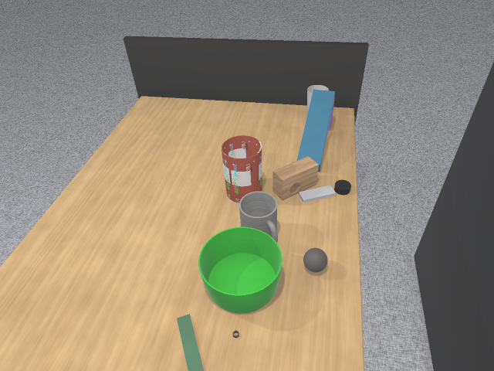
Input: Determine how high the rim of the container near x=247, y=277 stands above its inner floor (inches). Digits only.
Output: 2.5
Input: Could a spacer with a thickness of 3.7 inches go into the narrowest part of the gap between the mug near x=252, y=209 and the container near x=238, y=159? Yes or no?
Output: No.
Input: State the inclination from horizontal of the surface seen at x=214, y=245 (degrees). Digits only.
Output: 85
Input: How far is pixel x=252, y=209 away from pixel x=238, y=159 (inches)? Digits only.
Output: 4.1
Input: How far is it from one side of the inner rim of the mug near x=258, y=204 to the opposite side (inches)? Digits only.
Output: 2.6
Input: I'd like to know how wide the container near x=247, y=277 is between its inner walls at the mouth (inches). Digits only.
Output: 5.3
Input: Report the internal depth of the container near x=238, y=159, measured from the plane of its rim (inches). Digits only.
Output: 4.5
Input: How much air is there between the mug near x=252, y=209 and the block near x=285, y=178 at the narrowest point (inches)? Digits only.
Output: 2.8
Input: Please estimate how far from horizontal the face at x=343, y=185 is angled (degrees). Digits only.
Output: 1
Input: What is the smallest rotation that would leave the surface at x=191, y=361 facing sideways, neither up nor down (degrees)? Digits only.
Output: 90
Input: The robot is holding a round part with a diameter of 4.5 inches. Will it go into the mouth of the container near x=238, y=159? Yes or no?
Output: No.
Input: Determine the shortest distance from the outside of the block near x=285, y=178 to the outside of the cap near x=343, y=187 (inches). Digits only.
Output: 1.6
